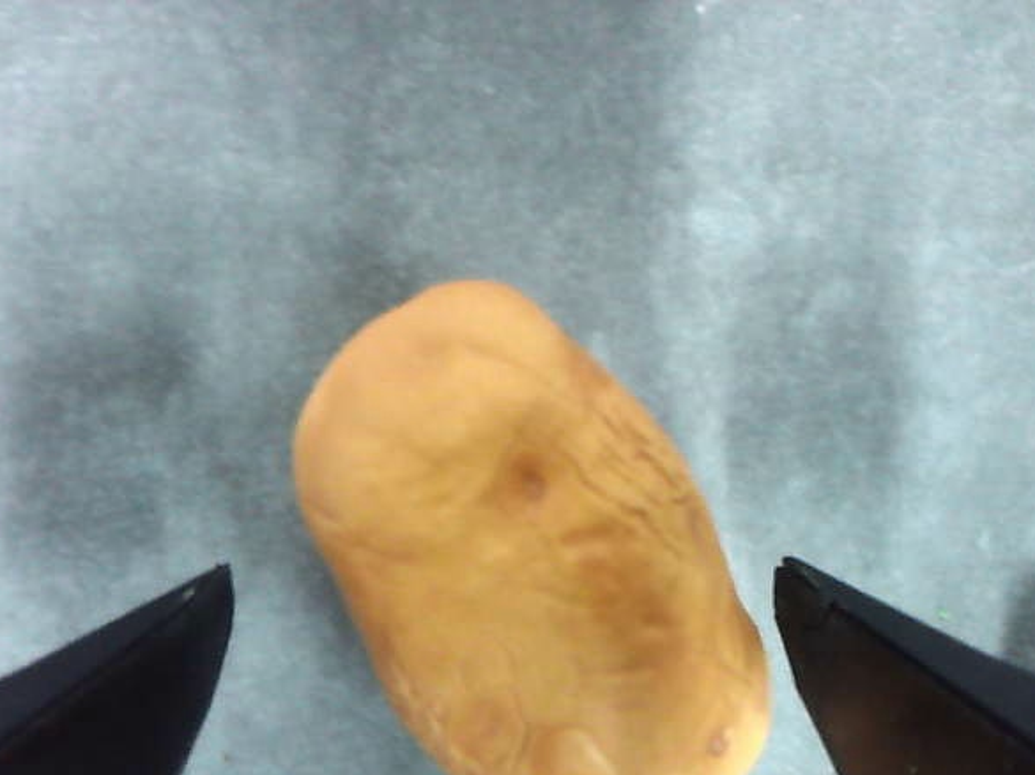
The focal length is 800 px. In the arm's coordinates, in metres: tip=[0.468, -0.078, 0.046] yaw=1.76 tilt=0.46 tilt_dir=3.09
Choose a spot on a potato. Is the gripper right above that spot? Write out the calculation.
Potato: at (529, 567)
Spot straight below the gripper: (506, 588)
Offset right in the picture ~ 0.000 m
Offset up in the picture ~ 0.005 m
Picture right, in the arm's axes = (cos(yaw), sin(yaw)) = (cos(1.76), sin(1.76)) = (-0.188, 0.982)
Picture up, in the arm's axes = (-sin(yaw), cos(yaw)) = (-0.982, -0.188)
Move = offset right * picture right + offset up * picture up = 0.000 * (-0.188, 0.982) + 0.005 * (-0.982, -0.188) = (-0.005, -0.001) m
New position = tip + move = (0.468, -0.078) + (-0.005, -0.001) = (0.463, -0.079) m
Distance to move = sqrt((-0.005)**2 + (-0.001)**2) = 0.005 m
Lined up (within 0.02 m)? 0.005 < 0.02, so yes
